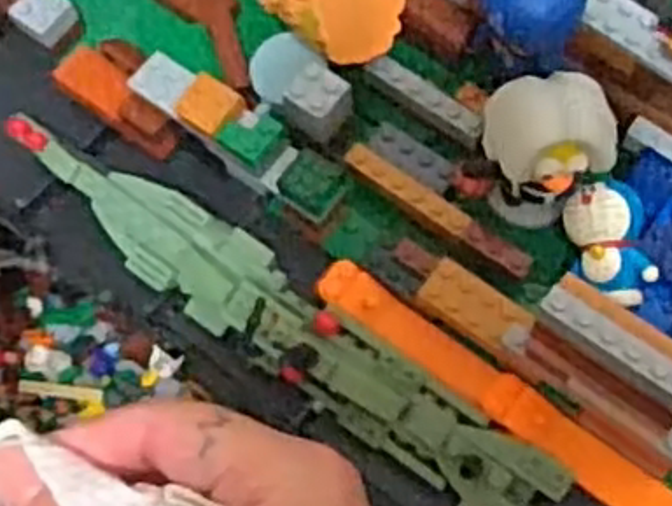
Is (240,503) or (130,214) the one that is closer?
(240,503)

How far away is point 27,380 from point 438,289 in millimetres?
546

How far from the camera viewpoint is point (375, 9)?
382 millimetres

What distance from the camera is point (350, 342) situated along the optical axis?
1.206 feet

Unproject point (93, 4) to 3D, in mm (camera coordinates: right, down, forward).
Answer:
(-89, -92, 428)

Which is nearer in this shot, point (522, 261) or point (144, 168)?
point (522, 261)

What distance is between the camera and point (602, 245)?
0.356 m

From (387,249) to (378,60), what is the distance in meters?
0.068

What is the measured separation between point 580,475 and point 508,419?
2.9cm

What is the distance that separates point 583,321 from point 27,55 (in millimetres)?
234

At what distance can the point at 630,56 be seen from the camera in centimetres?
35.5

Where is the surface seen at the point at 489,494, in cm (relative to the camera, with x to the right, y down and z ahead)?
(4.7, 7.5, 34.7)

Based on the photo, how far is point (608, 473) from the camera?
352 millimetres

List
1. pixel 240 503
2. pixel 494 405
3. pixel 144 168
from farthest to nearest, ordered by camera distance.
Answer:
pixel 144 168
pixel 494 405
pixel 240 503

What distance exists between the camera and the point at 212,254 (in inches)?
14.79

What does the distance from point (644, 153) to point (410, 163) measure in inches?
3.14

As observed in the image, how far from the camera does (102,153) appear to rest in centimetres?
41.1

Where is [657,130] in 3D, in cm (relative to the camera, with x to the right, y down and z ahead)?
(10.7, -4.1, 37.1)

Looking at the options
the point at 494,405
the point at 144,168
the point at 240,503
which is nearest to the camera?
the point at 240,503

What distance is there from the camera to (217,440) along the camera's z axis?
0.281 meters

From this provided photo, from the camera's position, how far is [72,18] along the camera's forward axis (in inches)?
16.16

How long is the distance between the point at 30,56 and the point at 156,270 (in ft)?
0.329
